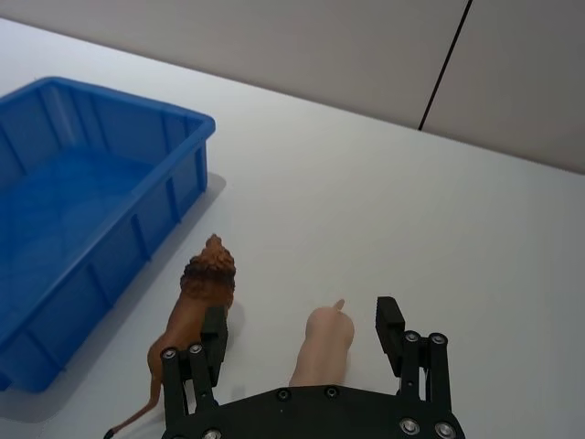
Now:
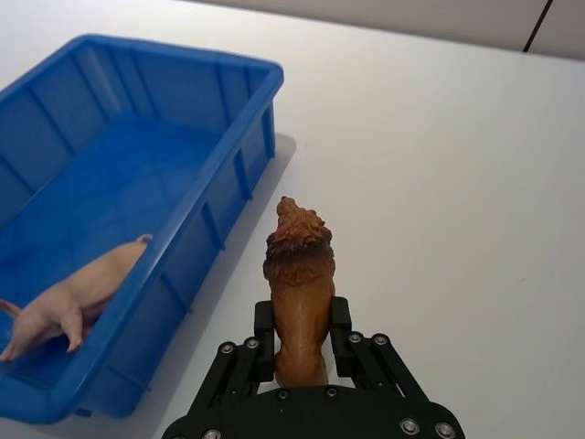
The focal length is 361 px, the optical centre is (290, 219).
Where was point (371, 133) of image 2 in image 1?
[289, 179]
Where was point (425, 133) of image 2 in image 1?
[332, 183]
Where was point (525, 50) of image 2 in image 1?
[419, 129]
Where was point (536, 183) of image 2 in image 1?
[411, 226]
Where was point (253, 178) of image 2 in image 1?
[184, 206]
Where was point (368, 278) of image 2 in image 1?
[269, 290]
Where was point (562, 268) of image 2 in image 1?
[420, 289]
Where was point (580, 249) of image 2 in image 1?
[436, 276]
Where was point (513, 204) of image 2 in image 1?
[391, 241]
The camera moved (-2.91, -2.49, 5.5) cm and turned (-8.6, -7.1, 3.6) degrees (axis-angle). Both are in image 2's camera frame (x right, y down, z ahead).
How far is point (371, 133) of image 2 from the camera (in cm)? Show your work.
In image 1: (289, 179)
Lens distortion: small
Corrected for the turn = (289, 179) rotated by (8.6, 7.1, -3.6) degrees = (330, 121)
Shift in x = 330 − 371 = -41 px
Pixels from centre = 330 − 290 = 40 px
Depth = (focal length × move right − pixels from centre × move ahead) / shift = (361 × (-2.91) − 40 × 5.5) / (-41) = (-1050.51 − 220) / (-41) = -1270.51 / (-41) = 31.0 cm
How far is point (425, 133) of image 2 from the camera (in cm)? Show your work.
In image 1: (332, 183)
Lens distortion: small
Corrected for the turn = (332, 183) rotated by (8.6, 7.1, -3.6) degrees = (376, 121)
Shift in x = 376 − 425 = -49 px
Pixels from centre = 376 − 290 = 86 px
Depth = (focal length × move right − pixels from centre × move ahead) / shift = (361 × (-2.91) − 86 × 5.5) / (-49) = (-1050.51 − 473) / (-49) = -1523.51 / (-49) = 31.1 cm
